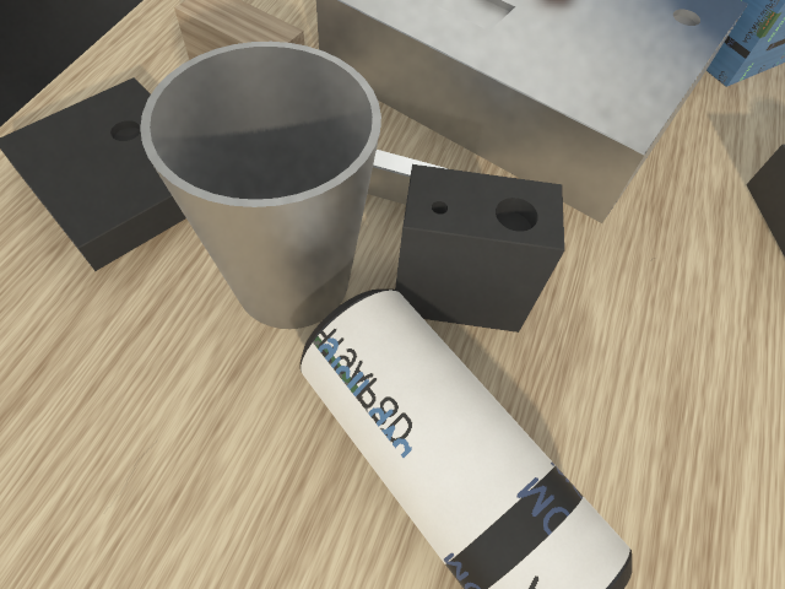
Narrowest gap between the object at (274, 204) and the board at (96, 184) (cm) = 3.6
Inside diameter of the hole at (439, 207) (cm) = 0.7
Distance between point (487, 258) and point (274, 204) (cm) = 9.2
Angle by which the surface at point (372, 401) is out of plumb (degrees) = 51
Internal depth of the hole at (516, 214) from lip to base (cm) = 0.9
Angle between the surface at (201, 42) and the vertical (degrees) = 0
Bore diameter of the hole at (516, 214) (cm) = 1.7
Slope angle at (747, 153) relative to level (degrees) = 0
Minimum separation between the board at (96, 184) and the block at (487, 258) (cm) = 10.1
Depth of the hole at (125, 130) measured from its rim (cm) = 0.5
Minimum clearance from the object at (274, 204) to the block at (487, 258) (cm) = 1.6
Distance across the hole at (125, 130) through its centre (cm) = 1.5
